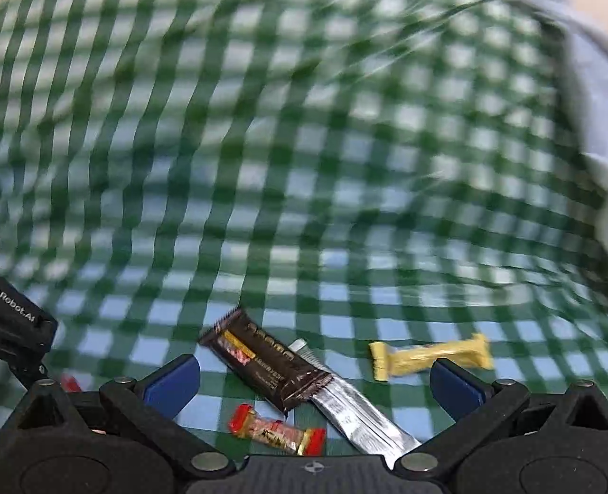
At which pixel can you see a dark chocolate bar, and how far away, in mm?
(267,366), 276 mm

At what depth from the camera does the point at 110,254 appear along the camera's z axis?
0.409 m

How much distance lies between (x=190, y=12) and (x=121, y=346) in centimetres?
40.2

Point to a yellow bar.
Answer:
[431,359]

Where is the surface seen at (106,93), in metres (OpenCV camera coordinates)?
(-0.257, -0.205, 0.380)

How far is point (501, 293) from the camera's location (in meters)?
0.400

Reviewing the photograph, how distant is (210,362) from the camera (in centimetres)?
29.7

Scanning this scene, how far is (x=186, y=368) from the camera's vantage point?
11.2 cm

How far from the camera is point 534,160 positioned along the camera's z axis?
0.445 m

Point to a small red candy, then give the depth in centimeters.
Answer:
(279,433), 23.9 centimeters

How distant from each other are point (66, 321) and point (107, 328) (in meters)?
0.055

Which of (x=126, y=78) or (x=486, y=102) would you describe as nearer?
(x=126, y=78)

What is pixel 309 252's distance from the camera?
436 millimetres

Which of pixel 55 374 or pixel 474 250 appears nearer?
pixel 55 374

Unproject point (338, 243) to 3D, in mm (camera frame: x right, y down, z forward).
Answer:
(43, -4, 444)

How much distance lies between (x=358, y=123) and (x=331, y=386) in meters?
0.305

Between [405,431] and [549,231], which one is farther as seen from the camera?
[549,231]

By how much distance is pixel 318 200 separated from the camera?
0.435 m

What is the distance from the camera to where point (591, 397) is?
0.063 metres

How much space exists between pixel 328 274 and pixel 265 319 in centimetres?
10.6

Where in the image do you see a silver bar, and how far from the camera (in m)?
(362,418), 0.247 m
